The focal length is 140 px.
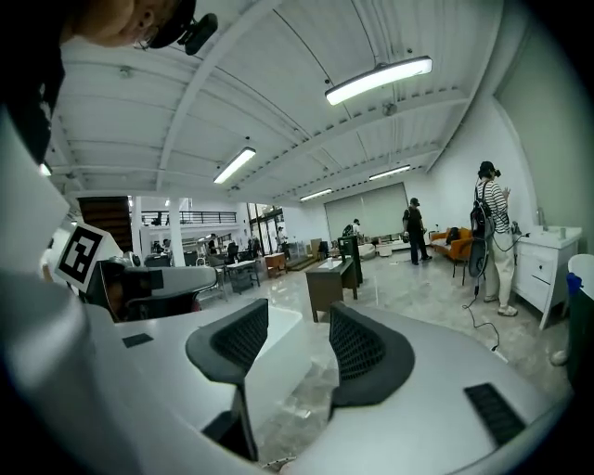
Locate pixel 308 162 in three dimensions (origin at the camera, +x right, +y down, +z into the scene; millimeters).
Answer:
(247, -1683, 3176)

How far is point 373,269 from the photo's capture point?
3.487 meters

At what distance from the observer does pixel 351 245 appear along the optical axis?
105.32 inches

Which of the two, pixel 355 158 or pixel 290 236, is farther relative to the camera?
pixel 290 236

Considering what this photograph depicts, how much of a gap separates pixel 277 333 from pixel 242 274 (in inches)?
136.14

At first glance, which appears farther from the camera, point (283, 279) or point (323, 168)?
point (283, 279)

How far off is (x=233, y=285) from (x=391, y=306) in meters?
3.846

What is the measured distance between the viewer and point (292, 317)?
1080mm

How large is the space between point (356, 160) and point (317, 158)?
3.627 feet

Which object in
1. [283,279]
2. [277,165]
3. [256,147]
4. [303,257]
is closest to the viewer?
[256,147]

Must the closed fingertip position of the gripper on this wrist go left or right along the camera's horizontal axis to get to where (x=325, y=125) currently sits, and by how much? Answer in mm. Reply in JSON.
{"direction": "right", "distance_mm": 446}

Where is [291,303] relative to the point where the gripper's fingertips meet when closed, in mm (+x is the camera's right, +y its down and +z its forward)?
(-114, 1287, 2382)

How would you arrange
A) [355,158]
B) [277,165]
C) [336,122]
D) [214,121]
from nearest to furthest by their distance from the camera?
[214,121] → [336,122] → [277,165] → [355,158]

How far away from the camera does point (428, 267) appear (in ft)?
8.177

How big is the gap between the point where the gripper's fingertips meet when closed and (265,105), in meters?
2.177

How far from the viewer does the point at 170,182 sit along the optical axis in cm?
255.6

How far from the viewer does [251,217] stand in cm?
553.9

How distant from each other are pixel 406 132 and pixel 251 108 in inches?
112.94

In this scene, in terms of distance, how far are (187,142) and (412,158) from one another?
4926mm

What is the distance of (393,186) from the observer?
4.285 meters

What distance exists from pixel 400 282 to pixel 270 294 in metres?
2.810

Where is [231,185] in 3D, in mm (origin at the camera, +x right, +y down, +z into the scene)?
(-1863, -1335, 3615)

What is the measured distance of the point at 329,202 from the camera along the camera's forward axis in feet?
18.426

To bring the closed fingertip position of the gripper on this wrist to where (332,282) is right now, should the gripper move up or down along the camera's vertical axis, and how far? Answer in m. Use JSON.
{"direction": "down", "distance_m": 0.547}

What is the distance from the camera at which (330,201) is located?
18.277 feet

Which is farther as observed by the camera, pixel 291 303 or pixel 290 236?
pixel 290 236

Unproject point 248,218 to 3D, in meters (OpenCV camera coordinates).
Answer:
(-1.951, -0.561, 5.307)
